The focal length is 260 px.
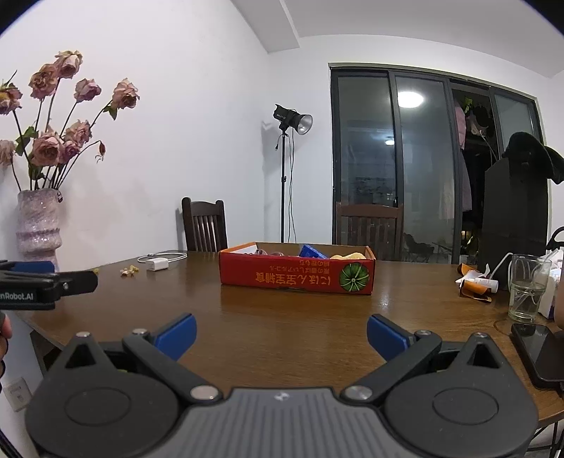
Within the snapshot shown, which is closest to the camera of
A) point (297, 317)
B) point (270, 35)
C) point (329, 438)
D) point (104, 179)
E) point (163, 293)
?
point (329, 438)

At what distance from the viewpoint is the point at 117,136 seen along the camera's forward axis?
721mm

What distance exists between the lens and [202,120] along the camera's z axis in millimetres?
1237

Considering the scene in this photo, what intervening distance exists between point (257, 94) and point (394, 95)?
4.064 feet

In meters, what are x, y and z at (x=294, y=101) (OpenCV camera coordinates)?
(0.104, -1.383, 2.079)

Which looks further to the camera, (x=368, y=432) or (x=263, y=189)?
(x=263, y=189)

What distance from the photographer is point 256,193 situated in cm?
210.5

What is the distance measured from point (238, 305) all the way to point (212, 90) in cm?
137.9

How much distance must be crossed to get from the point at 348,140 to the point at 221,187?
4.251ft

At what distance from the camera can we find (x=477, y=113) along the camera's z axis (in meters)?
2.116

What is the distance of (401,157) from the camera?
2.000 m

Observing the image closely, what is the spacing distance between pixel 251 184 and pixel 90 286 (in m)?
1.903

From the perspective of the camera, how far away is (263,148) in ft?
7.101

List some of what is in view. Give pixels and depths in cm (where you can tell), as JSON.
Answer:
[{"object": "phone", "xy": [539, 351]}, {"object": "drinking glass", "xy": [528, 287]}, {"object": "low red cardboard box", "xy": [295, 277], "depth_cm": 51.8}, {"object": "brown wooden table", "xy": [282, 317], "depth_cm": 38.7}]

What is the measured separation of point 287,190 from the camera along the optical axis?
7.075ft

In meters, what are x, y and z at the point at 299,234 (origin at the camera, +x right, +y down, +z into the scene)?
(0.141, -0.176, 2.251)

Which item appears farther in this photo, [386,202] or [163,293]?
[386,202]

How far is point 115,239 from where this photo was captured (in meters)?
0.787
